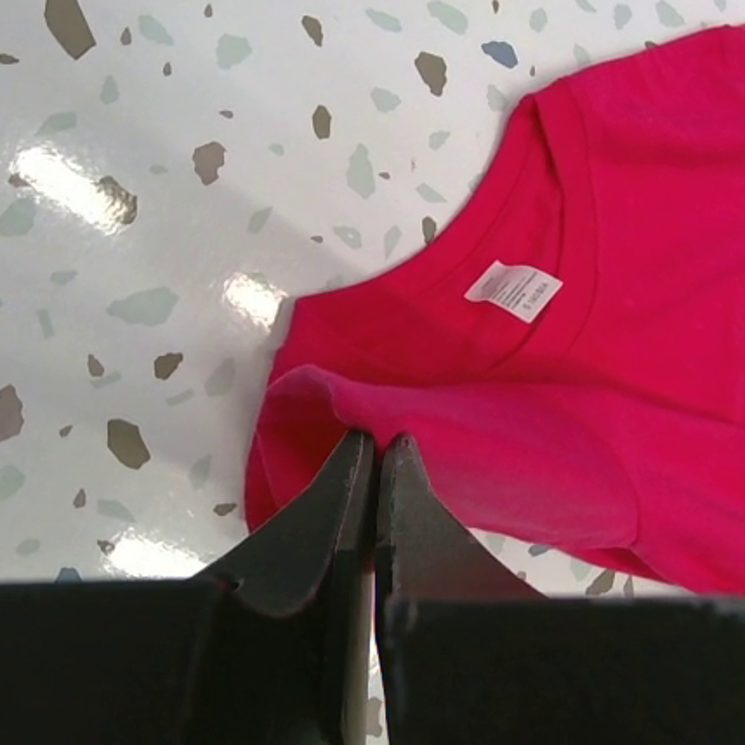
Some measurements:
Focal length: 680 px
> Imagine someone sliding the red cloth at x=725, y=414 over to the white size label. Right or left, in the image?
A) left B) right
A
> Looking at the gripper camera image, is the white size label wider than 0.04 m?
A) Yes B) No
B
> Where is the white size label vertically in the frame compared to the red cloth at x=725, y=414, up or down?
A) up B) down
A
